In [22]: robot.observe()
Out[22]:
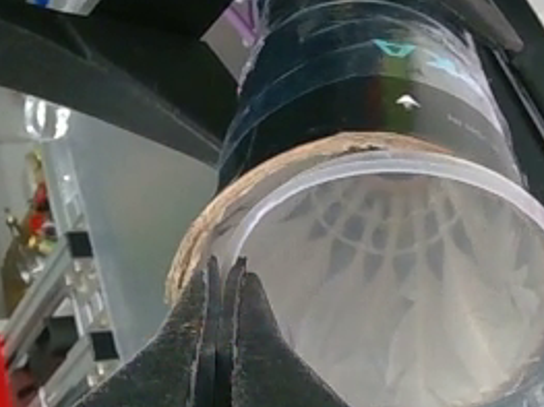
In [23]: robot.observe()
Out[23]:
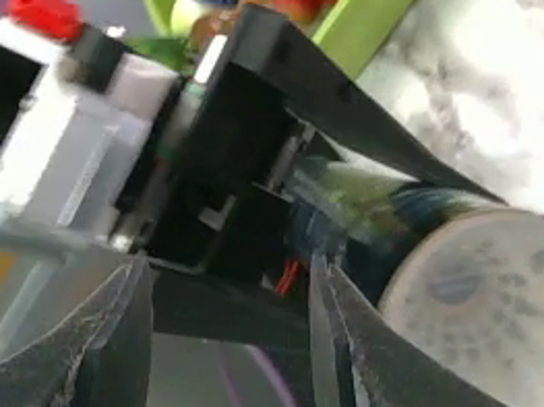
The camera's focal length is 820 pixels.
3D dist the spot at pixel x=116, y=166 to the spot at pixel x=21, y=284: 79.7 centimeters.
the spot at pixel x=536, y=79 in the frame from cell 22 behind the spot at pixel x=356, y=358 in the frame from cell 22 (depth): 25.1 centimeters.
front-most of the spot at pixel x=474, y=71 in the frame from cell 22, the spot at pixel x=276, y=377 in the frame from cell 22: The spot at pixel x=276, y=377 in the frame from cell 22.
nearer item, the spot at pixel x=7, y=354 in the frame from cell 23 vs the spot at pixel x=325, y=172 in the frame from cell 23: The spot at pixel x=325, y=172 in the frame from cell 23.
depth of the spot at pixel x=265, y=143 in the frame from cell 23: 30.0 centimeters.
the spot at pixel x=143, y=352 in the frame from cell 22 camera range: 10.1 centimeters.
